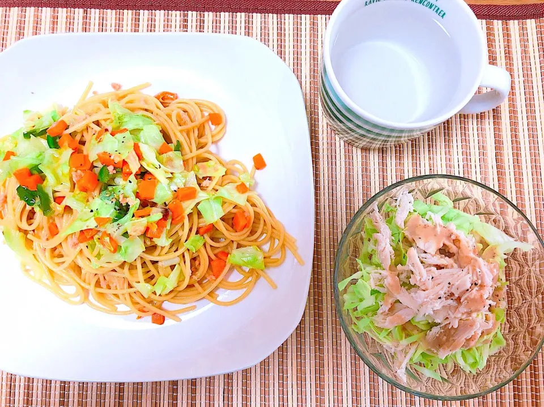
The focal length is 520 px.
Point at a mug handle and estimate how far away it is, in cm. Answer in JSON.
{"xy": [491, 96], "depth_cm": 33.1}
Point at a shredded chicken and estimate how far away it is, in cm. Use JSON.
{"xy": [438, 287], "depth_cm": 28.3}
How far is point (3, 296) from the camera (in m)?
0.349
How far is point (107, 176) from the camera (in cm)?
33.6
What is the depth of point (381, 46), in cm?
33.8
